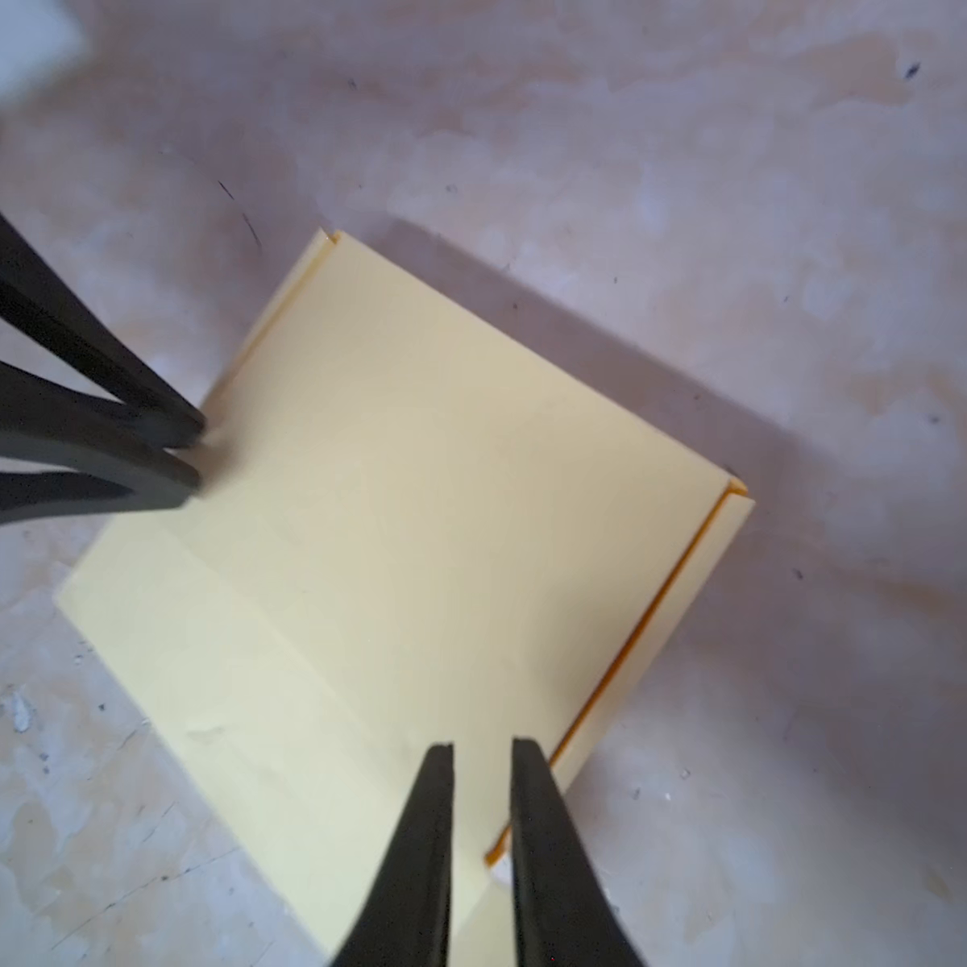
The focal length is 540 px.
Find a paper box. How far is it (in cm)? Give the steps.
Location: (445, 545)
Endpoints: (241, 846), (546, 360)
Size in pixels = sqrt((546 - 241)**2 + (846 - 360)**2) = 574 px
Actual size ~ 14.3 cm
Distance = focal length * actual size / size in pixels = 540 * 14.3 / 574 = 13.5 cm
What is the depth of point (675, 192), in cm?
19.6
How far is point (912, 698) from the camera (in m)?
0.149
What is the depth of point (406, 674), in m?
0.136
